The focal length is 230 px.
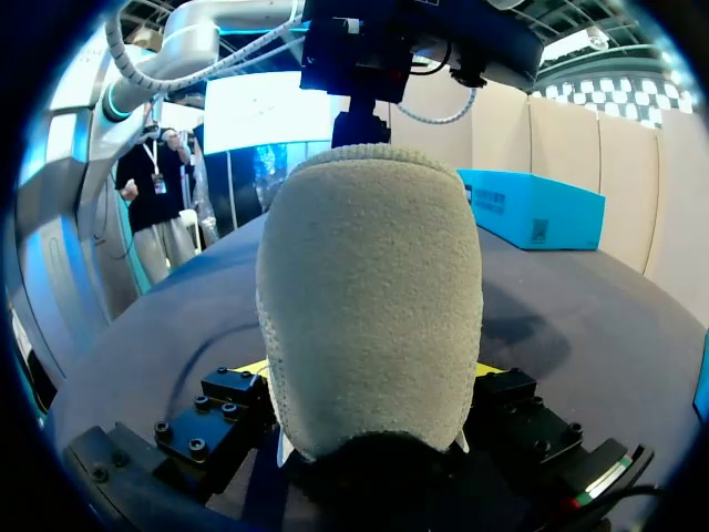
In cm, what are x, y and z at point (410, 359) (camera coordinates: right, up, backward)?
(1.0, -2.1, -5.3)

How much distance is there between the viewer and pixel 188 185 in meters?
1.785

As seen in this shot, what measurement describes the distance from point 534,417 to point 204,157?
2654mm

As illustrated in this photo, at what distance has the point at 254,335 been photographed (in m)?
0.177

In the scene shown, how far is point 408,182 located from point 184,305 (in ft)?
0.955

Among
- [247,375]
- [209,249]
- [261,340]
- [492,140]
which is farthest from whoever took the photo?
[492,140]

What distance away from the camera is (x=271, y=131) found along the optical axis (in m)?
1.420

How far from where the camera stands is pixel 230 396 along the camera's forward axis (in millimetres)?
65

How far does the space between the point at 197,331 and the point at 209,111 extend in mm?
1890

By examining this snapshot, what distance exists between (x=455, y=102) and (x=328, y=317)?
79.96 inches

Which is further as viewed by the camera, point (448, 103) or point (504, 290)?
point (448, 103)

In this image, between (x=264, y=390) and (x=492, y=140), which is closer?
(x=264, y=390)

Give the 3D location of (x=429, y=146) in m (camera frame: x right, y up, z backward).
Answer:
(0.472, 1.003, -1.622)

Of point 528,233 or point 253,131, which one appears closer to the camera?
point 528,233

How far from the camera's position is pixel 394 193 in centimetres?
5.3

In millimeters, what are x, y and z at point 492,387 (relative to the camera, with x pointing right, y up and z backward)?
(44, -41, -69)

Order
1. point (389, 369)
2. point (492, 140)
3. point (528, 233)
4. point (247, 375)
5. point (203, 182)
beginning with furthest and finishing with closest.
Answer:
point (203, 182) → point (492, 140) → point (528, 233) → point (247, 375) → point (389, 369)

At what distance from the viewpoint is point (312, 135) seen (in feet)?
5.165

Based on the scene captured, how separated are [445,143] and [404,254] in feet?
6.314

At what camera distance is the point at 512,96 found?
136.7 cm

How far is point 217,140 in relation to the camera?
49.02 inches

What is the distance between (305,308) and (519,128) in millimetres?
2420

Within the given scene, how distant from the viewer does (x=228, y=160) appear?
4.581ft
